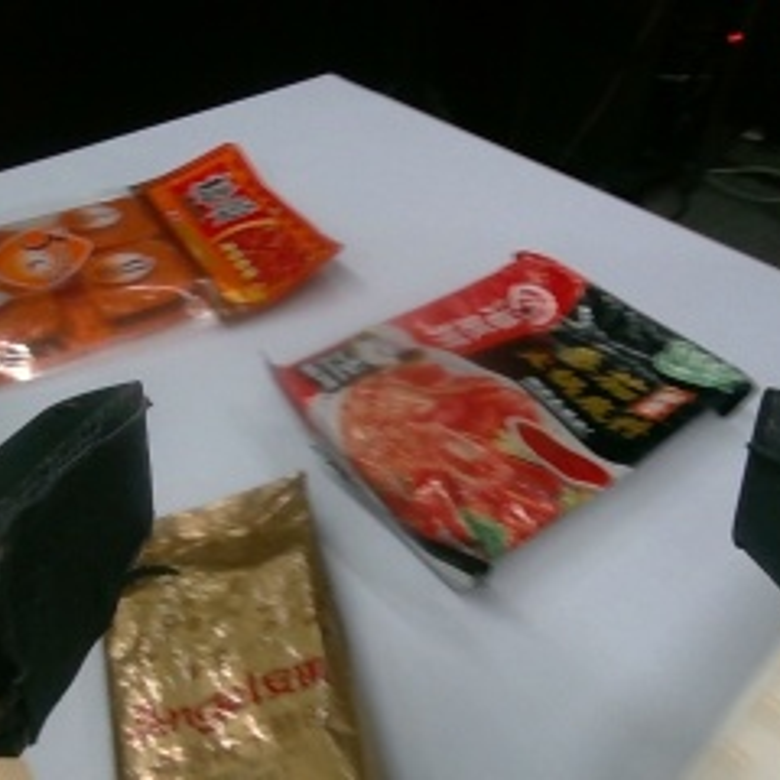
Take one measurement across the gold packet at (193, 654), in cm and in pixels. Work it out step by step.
Actual span ≈ 7.9 cm
Edge pixels: (112, 672), (337, 624)
Apparent span = √((337 − 112)² + (672 − 624)²) = 230 px
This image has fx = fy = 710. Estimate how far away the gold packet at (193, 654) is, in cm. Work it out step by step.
Distance = focal length × actual span / apparent span = 710 × 7.9 / 230 = 24.4 cm
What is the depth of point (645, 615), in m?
0.28
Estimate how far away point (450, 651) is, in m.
0.27
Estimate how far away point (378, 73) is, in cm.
163.5
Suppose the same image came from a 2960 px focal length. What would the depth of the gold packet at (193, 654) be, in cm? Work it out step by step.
Distance = focal length × actual span / apparent span = 2960 × 7.9 / 230 = 101.7 cm
